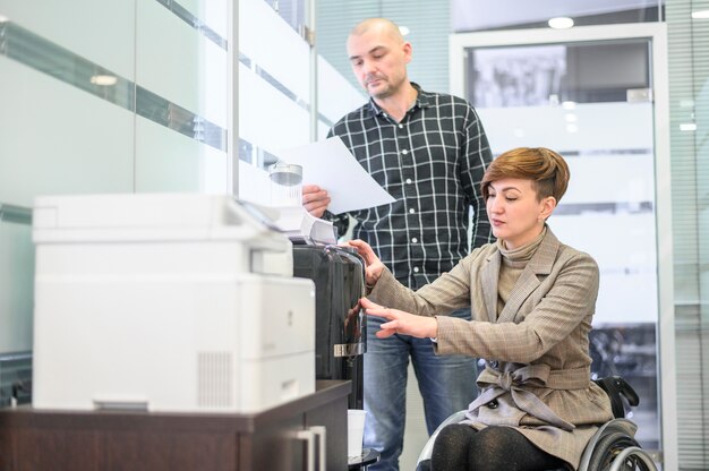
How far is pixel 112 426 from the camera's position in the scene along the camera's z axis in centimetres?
138

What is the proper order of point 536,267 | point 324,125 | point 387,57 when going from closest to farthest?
point 536,267 < point 387,57 < point 324,125

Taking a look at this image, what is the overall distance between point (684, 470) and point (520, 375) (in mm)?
2305

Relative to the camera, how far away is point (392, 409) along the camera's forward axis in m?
2.84

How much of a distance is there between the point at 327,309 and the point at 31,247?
2.16ft

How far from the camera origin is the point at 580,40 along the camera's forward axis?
4215 mm

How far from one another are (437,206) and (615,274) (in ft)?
5.48

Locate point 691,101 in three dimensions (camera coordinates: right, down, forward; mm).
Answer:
(1551, -618, 4125)

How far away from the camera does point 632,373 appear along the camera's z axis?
13.8ft

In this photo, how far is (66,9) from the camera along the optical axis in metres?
1.82

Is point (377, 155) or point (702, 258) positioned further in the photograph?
point (702, 258)

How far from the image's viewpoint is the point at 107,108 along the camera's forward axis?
1.94 m

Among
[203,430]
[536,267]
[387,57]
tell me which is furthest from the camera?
[387,57]

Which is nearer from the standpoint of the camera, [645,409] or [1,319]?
[1,319]

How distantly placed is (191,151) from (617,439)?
1331 mm

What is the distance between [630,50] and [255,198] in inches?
85.4

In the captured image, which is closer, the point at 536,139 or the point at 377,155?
the point at 377,155

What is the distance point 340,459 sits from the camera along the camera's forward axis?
185 cm

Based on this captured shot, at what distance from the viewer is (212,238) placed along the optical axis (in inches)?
55.2

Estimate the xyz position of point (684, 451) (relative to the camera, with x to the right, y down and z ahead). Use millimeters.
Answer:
(1494, 976, 4055)

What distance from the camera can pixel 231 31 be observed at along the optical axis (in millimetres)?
2838

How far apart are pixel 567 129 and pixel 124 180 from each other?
9.06ft

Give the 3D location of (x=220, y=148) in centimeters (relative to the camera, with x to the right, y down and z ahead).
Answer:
(-41, -26, 273)
